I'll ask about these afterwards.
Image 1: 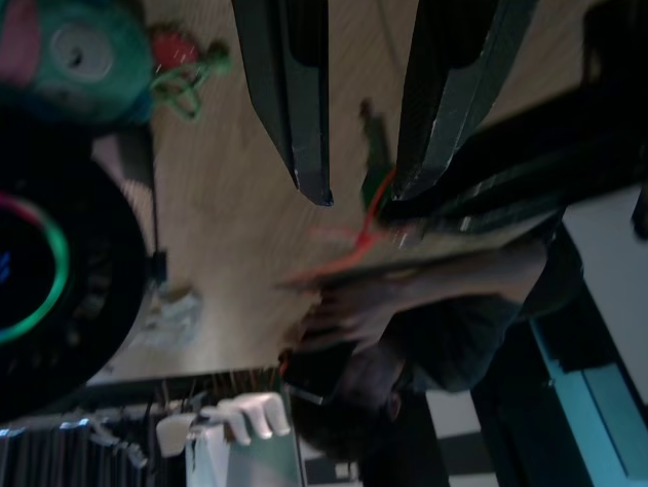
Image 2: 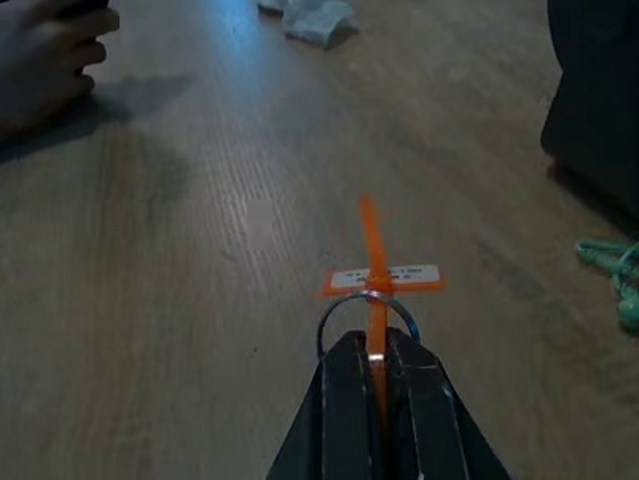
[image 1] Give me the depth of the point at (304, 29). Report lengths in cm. approximately 6.3 cm
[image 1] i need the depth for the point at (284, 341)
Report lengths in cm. approximately 89.8 cm
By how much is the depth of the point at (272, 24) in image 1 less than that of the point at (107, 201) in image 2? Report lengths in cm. 33.1 cm
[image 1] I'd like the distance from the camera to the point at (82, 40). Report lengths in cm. approximately 18.3 cm
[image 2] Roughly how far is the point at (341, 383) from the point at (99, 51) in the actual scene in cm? approximately 46.9 cm
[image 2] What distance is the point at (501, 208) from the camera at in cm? approximately 34.2 cm
